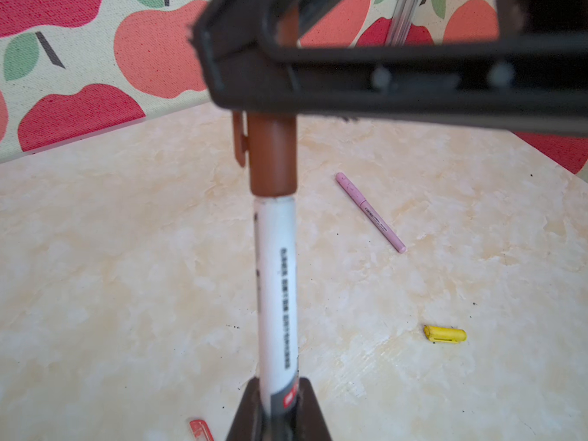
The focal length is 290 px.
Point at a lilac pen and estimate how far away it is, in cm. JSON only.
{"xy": [370, 211], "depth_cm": 39.4}
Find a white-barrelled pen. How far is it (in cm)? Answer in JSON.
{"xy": [275, 286], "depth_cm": 7.0}
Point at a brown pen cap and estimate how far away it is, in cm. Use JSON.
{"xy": [270, 159], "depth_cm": 6.3}
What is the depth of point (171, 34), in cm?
46.1
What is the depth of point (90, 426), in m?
0.250
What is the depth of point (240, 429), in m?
0.071
